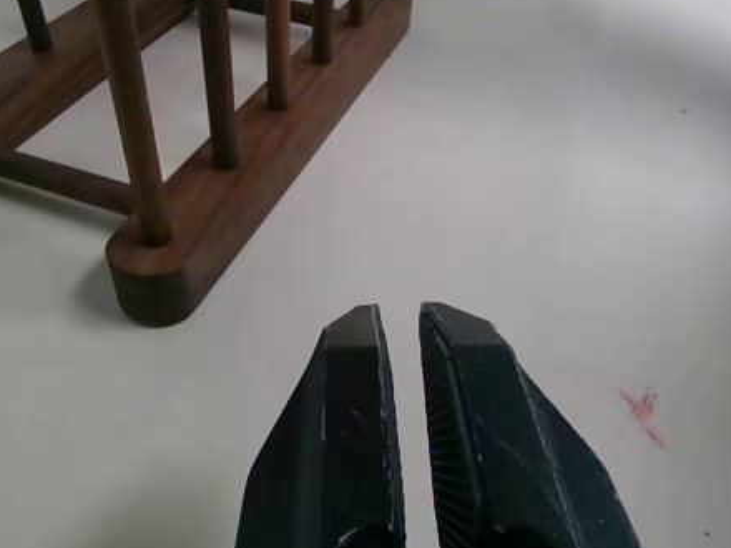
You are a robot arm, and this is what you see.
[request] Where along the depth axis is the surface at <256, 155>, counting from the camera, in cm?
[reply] 20.0 centimeters
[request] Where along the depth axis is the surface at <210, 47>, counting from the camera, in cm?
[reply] 16.6 centimeters
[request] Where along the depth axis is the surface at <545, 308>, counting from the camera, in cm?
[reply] 18.8 centimeters
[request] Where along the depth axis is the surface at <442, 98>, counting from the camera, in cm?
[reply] 26.8 centimeters
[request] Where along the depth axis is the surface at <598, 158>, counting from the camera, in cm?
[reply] 24.5 centimeters
